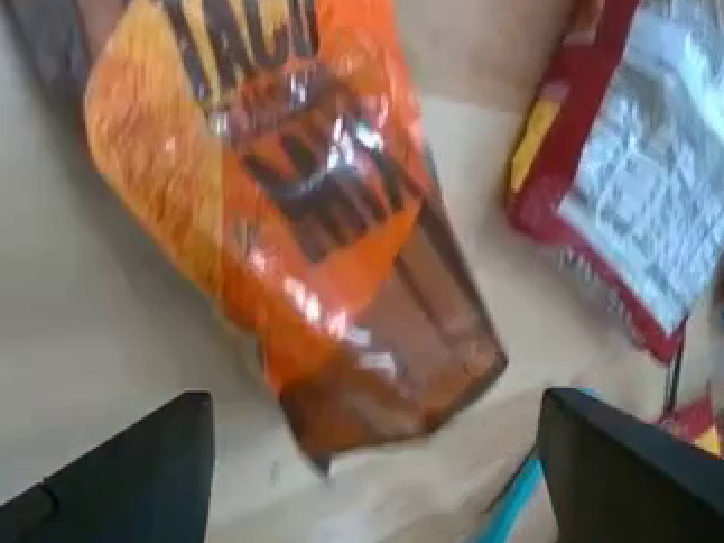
**Question:** how much deeper in the frame is the point at (173, 384) than the point at (601, 438)
[inches] Just the number.
**Answer:** 1.5

**Question:** how much deeper in the frame is the point at (50, 313) than the point at (48, 483)
[inches] Just the number.
**Answer:** 1.3

**Question:** how much deeper in the frame is the point at (624, 360) than the point at (606, 93)
[inches] Just the number.
**Answer:** 4.7

**Question:** Estimate depth: the point at (113, 28). [inches] Just the number.
**Answer:** 4.1

